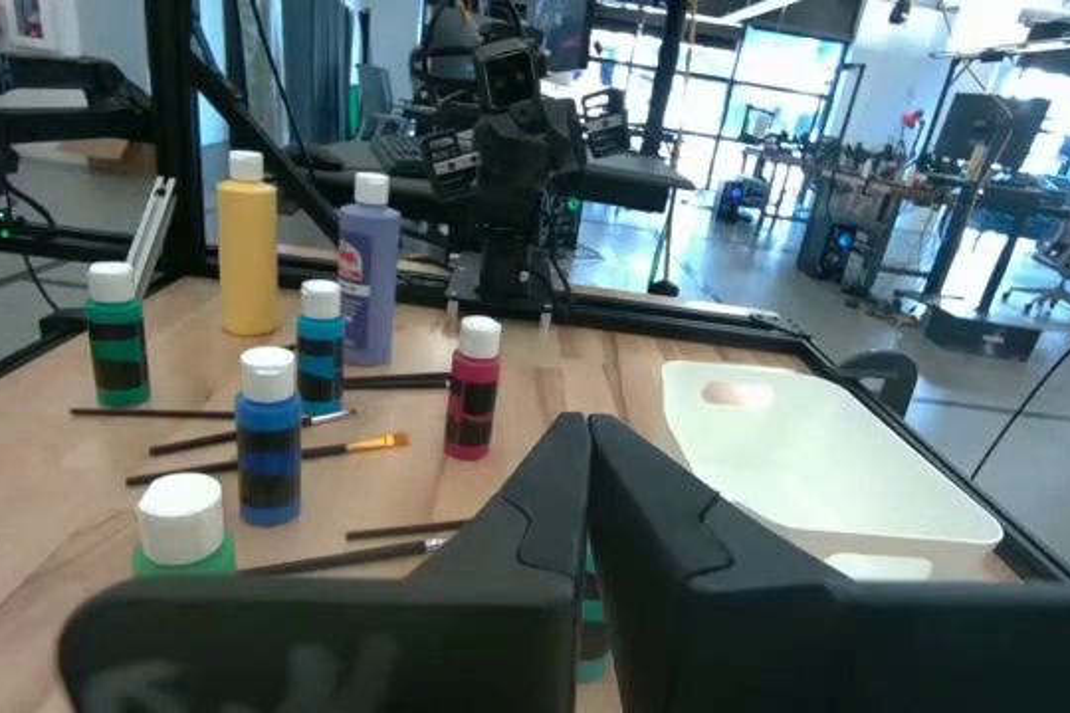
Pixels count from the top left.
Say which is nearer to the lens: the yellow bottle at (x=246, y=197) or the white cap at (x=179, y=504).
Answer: the white cap
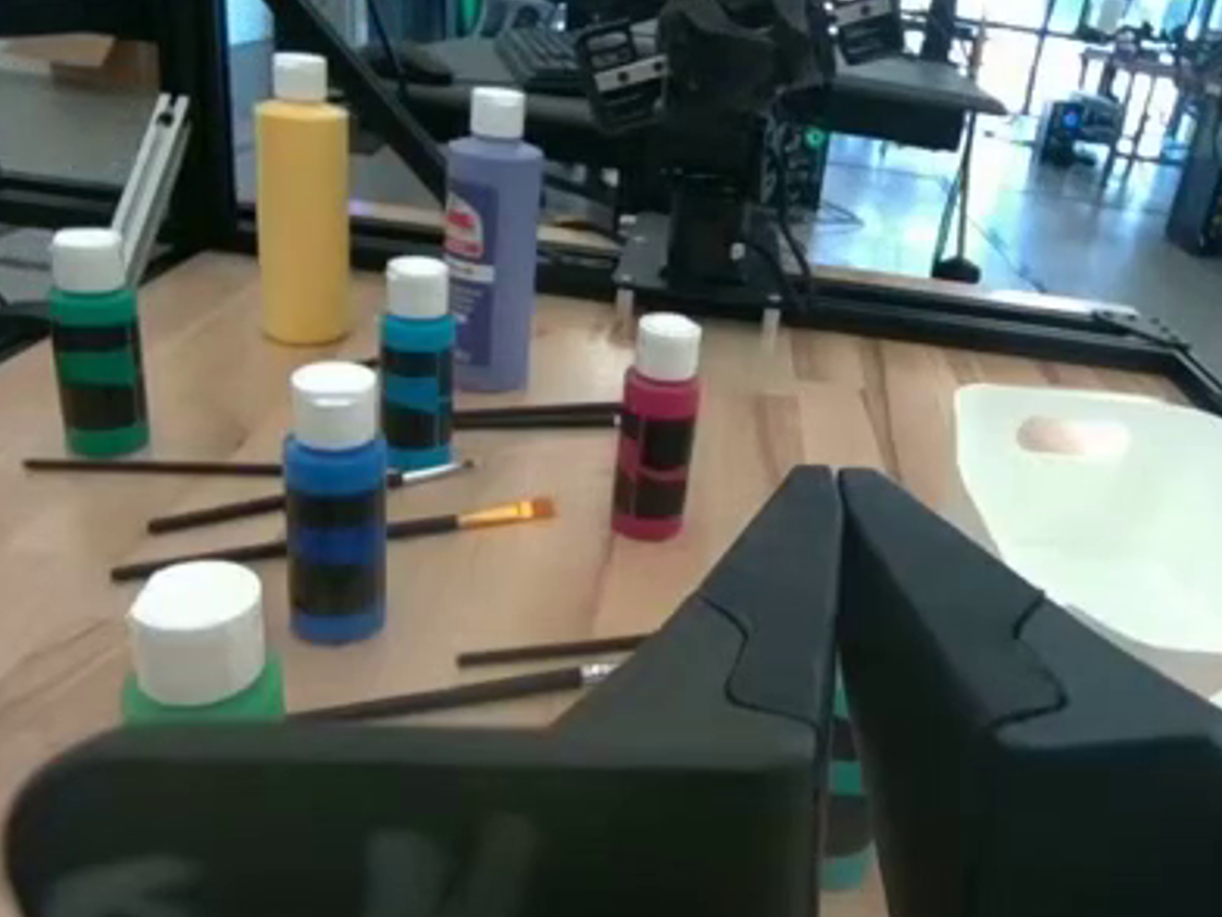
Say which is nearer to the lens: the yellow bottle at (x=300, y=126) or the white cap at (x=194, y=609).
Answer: the white cap
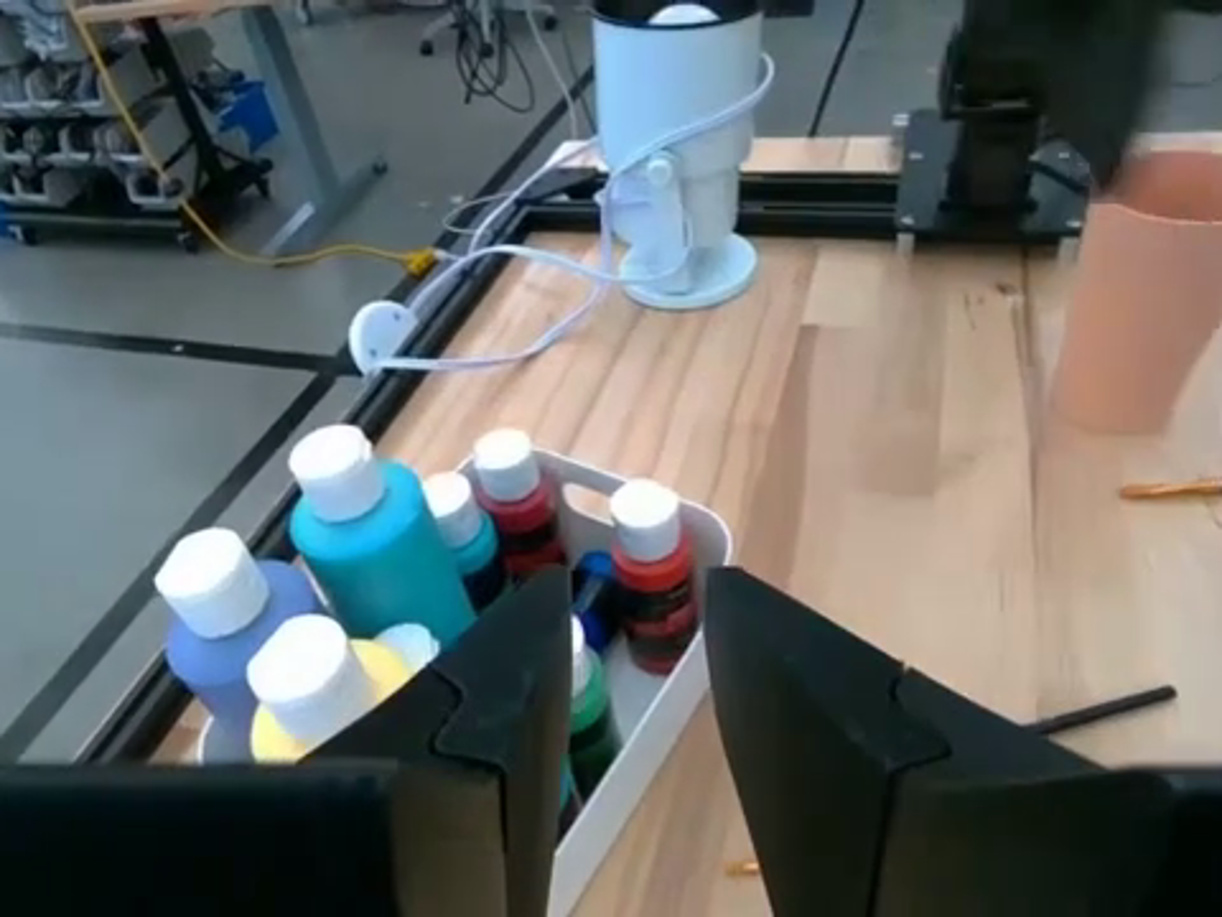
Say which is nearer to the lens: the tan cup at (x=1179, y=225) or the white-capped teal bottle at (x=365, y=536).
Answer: the white-capped teal bottle
